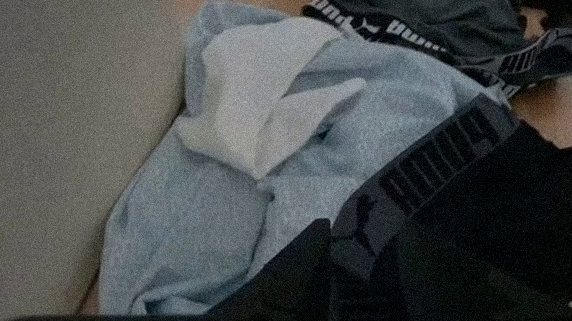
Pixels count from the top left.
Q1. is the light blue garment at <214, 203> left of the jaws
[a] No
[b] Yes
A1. [b] Yes

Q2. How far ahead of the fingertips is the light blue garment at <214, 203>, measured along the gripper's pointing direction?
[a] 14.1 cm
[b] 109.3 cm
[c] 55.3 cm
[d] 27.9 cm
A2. [a] 14.1 cm

